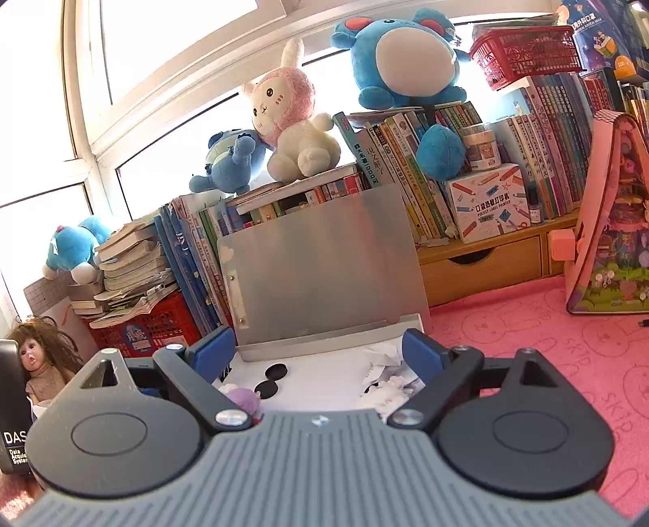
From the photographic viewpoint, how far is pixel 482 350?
0.322 meters

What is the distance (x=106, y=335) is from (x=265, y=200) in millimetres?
550

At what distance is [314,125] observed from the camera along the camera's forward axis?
1.587 feet

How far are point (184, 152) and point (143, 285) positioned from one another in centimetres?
38.6

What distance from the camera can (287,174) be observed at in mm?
494

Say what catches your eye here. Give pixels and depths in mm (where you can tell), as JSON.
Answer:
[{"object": "doll", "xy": [39, 357]}, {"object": "pink rabbit toy", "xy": [290, 122], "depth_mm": 497}]

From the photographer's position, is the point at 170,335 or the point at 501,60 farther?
the point at 170,335

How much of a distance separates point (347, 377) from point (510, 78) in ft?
1.741

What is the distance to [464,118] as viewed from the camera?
1.334 ft

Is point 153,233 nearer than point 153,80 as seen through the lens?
Yes

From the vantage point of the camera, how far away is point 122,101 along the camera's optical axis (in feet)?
1.990

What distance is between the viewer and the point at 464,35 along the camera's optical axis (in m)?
0.416

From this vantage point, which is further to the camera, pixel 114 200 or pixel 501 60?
pixel 114 200

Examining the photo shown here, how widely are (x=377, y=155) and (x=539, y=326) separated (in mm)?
356

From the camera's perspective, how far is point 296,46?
50.0 cm

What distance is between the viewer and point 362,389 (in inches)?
13.03

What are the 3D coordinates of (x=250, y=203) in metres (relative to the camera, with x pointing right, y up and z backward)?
(-0.117, 0.090, -0.479)

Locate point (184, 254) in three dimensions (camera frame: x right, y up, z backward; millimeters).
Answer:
(-245, 7, -501)
